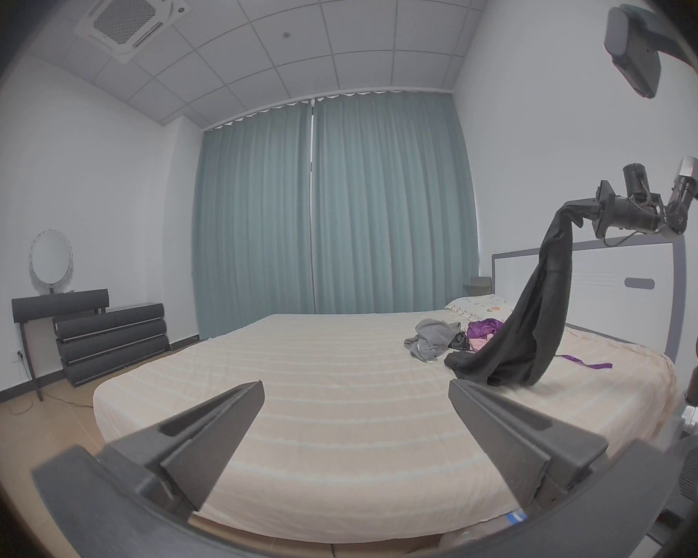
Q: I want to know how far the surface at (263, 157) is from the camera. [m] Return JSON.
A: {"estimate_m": 2.05}
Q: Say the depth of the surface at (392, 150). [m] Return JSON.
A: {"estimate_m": 1.88}
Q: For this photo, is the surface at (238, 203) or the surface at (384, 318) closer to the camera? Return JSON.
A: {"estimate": "surface at (384, 318)"}
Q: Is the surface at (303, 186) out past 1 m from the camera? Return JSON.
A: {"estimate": true}
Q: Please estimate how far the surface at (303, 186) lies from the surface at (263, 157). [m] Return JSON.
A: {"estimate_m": 0.68}
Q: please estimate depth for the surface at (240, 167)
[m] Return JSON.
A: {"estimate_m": 2.09}
